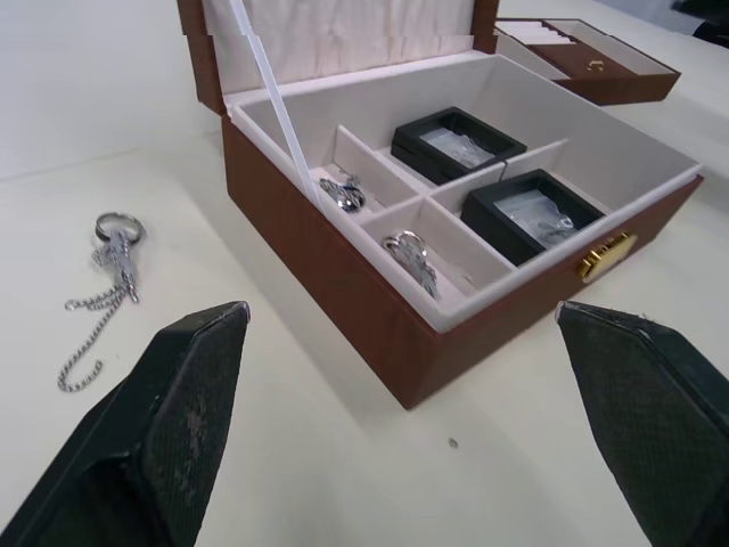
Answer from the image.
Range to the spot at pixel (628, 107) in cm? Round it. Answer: 46
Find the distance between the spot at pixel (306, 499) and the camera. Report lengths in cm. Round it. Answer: 16
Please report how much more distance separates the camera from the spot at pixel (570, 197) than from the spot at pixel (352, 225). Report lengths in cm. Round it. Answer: 10
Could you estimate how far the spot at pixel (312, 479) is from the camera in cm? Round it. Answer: 17
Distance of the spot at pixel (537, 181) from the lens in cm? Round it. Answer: 30
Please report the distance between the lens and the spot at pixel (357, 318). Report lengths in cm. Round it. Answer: 20
